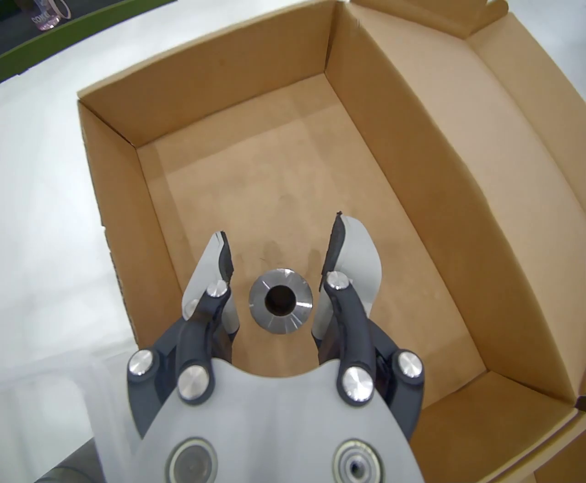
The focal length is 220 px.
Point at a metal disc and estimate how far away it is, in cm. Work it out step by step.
Pixel: (279, 301)
Endpoints: (258, 323), (303, 278)
Size in pixels = √((303 - 258)² + (323 - 278)²) = 64 px
Actual size ≈ 3.7 cm
Depth = focal length × actual size / size in pixels = 220 × 3.7 / 64 = 12.7 cm
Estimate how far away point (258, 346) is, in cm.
16.7
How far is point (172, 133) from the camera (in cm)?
20.6
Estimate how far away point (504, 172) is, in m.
0.14
